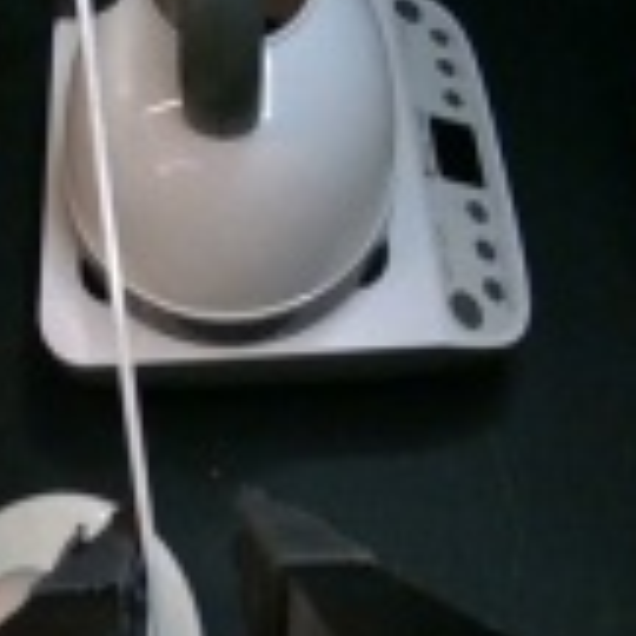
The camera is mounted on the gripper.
camera-to-pixel (368, 144) distance ... 34.0 cm
camera-to-pixel (403, 138) distance ... 39.3 cm
camera-to-pixel (544, 562) distance ... 34.5 cm
camera-to-kettle located at (250, 67) distance ... 29.7 cm
camera-to-pixel (562, 114) distance ... 46.7 cm
camera-to-pixel (485, 450) distance ... 36.7 cm
depth reading for pixel (468, 338) ... 35.1 cm
